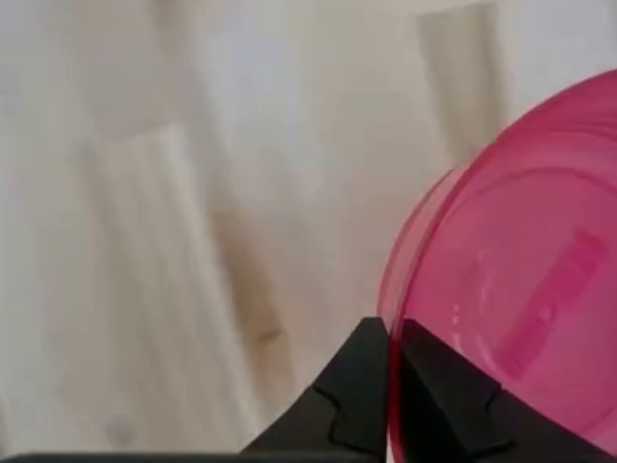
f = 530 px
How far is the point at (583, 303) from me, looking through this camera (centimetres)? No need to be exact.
14 centimetres
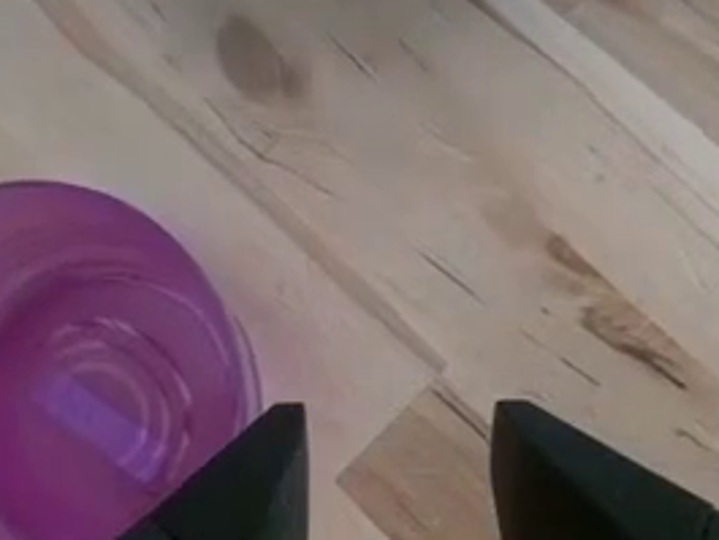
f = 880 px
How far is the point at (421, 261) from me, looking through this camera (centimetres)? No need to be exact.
24 centimetres
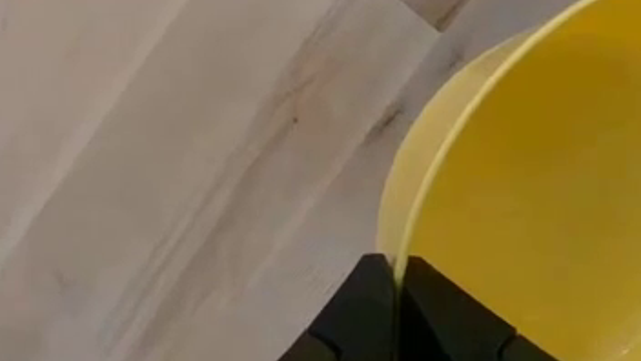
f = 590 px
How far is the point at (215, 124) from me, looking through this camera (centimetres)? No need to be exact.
25 centimetres
